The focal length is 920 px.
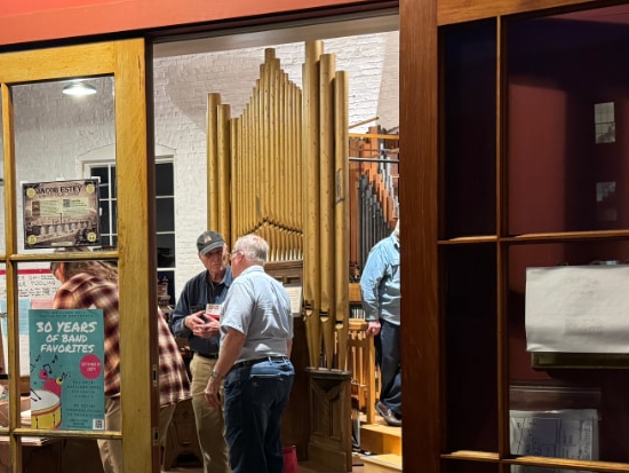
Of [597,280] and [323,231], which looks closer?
[597,280]

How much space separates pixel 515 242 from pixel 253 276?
2547 millimetres

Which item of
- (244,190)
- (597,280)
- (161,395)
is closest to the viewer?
(597,280)

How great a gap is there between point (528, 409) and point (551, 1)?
1065mm

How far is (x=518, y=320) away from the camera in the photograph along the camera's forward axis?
2.54m

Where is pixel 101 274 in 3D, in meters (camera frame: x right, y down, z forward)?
(-0.74, 0.13, 3.13)

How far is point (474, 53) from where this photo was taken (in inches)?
103

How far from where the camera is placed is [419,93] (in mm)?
2590

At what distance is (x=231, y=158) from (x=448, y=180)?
16.7ft

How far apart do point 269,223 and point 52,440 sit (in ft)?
12.7

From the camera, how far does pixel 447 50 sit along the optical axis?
8.62ft

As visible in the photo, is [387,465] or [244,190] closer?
[387,465]

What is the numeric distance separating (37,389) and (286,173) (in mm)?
4495

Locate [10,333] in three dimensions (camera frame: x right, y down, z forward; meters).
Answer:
(-0.99, 0.31, 2.90)

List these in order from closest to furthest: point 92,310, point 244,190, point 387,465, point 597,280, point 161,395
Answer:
point 597,280
point 92,310
point 161,395
point 387,465
point 244,190

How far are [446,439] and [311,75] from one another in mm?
4590

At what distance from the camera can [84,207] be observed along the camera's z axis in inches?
115

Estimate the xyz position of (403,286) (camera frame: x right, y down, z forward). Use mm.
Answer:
(244, 143, 2596)

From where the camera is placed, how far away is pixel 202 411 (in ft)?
18.1

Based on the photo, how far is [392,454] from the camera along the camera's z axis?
6.65m

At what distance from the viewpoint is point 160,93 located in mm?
8568

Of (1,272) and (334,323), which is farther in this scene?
(334,323)

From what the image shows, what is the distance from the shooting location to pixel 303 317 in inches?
268
